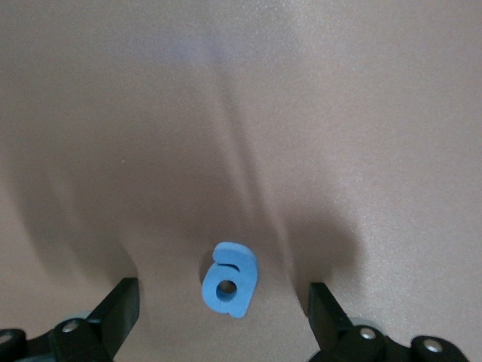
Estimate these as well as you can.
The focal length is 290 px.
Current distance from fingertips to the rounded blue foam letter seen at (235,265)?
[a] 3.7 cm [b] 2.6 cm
[a]
